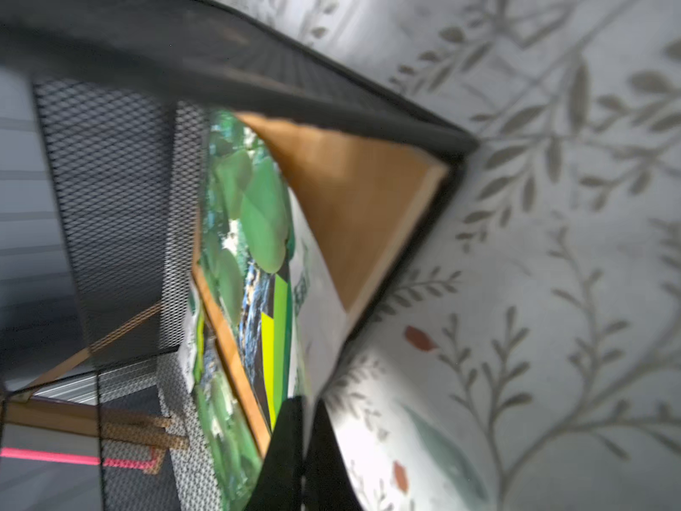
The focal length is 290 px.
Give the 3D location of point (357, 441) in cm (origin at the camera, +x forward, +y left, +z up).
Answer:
(12.2, -0.6, -7.2)

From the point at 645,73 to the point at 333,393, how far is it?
128 millimetres

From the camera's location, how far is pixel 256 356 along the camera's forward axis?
0.136 meters

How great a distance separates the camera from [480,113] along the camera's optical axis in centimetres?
7.4

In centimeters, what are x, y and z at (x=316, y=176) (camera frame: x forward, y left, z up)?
(9.9, 0.9, 2.6)

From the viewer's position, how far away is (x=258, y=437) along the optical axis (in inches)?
6.28

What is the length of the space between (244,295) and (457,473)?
10.4 cm

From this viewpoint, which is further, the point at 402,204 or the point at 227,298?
the point at 227,298

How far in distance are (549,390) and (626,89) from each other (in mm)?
57

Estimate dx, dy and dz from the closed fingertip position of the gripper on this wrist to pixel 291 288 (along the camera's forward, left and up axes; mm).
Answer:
(13, 8, 37)

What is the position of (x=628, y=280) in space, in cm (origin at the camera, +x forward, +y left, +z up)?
(6.0, -5.2, -0.4)

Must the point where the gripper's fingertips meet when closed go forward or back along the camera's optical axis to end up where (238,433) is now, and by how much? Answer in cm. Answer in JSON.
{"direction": "forward", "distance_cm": 8.5}

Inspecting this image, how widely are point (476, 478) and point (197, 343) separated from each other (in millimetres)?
220

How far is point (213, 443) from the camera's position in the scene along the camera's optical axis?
0.722 feet

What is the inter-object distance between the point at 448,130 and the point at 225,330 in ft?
0.555

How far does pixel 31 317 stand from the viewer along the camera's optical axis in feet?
1.357

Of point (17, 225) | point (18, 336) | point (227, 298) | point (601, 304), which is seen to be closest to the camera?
point (601, 304)

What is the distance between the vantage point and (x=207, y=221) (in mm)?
171

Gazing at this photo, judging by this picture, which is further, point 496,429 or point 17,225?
point 17,225

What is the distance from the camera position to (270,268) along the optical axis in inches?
4.67

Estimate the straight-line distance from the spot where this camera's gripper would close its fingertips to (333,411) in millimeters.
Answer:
41

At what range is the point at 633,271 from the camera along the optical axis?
0.059 m

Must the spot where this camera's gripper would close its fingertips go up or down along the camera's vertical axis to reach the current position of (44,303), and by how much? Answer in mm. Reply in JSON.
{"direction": "down", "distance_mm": 25}

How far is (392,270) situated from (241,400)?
13.5 cm

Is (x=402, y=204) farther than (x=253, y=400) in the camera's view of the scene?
No

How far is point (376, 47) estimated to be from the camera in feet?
0.301

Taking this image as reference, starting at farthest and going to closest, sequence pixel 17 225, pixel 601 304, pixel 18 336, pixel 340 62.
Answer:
pixel 18 336
pixel 17 225
pixel 340 62
pixel 601 304
